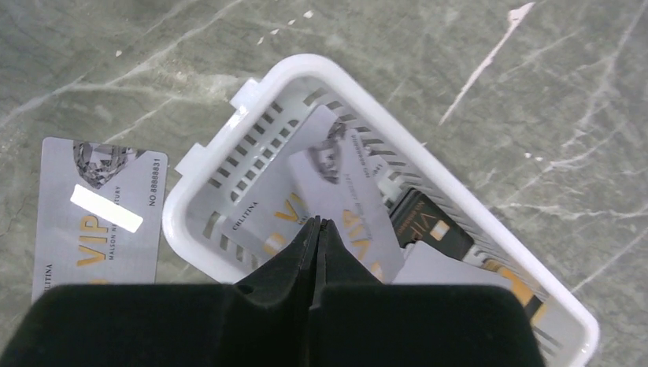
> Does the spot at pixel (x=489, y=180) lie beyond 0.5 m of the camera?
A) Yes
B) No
B
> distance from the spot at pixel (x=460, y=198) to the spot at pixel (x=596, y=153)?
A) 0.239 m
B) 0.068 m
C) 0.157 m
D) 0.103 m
C
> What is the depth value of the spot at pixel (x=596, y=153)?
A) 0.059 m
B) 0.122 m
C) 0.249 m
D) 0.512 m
C
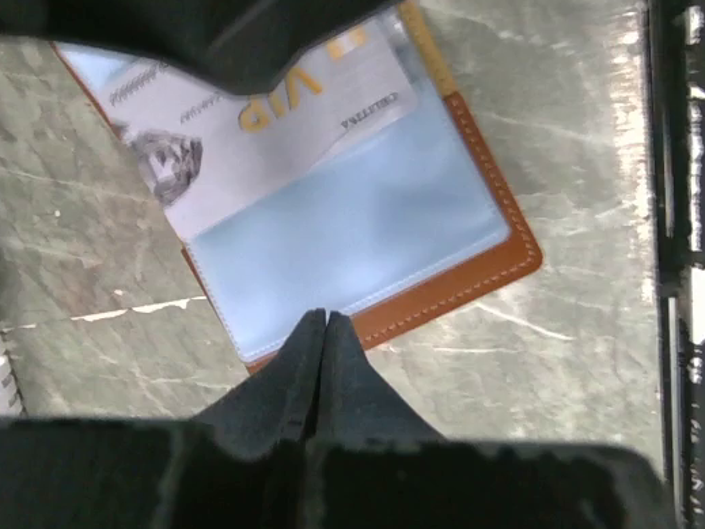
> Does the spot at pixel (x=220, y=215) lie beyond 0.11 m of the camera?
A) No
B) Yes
B
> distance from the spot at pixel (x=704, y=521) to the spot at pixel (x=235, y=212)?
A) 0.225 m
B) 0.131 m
A
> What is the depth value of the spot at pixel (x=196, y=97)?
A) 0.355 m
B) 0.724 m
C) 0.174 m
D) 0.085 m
C
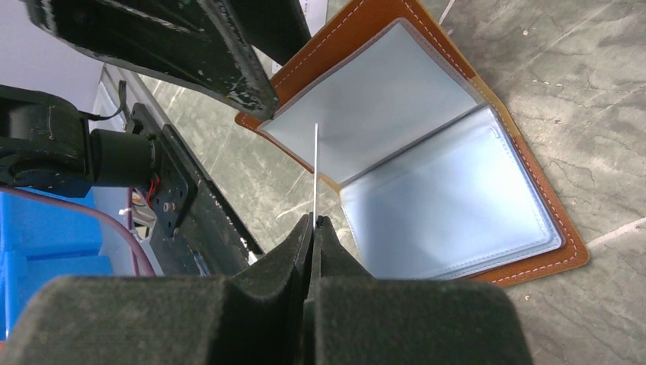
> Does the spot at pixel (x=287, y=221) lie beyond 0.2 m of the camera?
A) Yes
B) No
A
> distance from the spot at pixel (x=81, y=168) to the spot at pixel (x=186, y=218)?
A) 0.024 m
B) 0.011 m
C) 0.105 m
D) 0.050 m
C
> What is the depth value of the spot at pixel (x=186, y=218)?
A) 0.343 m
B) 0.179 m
A
